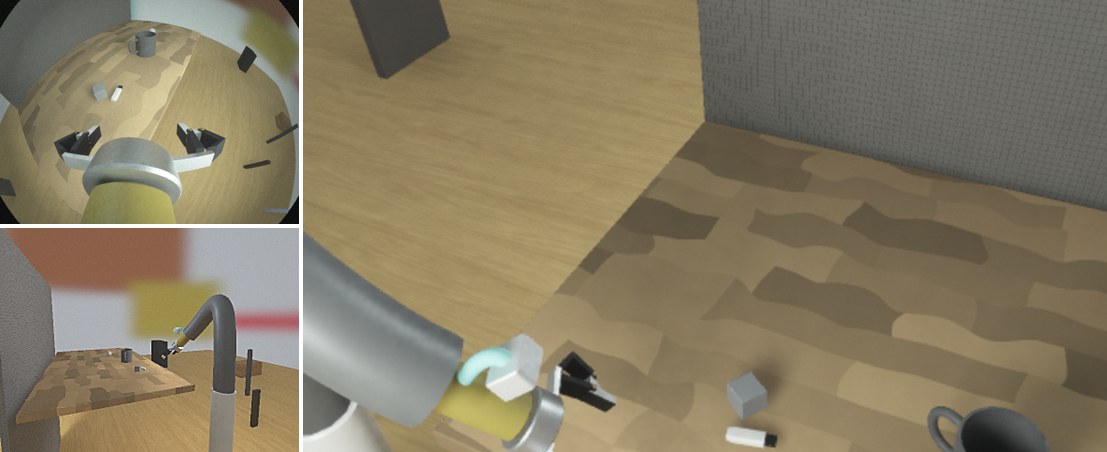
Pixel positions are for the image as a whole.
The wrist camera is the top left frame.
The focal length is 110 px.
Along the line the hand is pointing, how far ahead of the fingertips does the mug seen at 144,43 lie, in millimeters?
242 millimeters.
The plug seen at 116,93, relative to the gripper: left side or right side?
Left.
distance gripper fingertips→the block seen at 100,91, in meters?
0.168 meters.
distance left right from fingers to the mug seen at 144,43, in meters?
0.010 meters to the right.
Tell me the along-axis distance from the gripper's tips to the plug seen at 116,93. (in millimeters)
145 millimeters.
